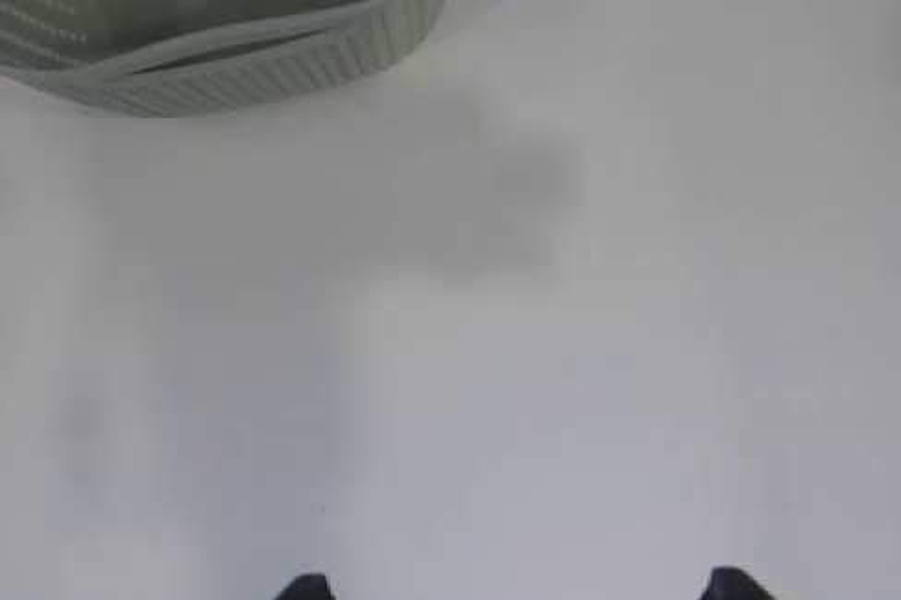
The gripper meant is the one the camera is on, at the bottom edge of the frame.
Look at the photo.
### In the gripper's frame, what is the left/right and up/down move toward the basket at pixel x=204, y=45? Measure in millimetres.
Left 75 millimetres, up 61 millimetres

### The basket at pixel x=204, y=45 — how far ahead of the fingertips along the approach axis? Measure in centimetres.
15.3 centimetres

